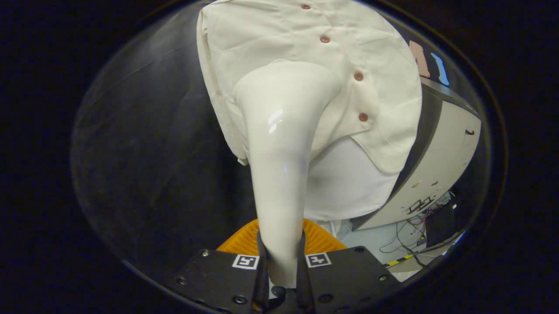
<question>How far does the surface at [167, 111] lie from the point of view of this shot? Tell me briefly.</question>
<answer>It's roughly 224 millimeters from the lens.</answer>
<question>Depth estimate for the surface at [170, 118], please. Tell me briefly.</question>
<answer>234 millimeters.</answer>
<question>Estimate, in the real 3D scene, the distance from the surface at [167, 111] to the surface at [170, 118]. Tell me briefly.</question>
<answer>Roughly 25 millimeters in a straight line.</answer>
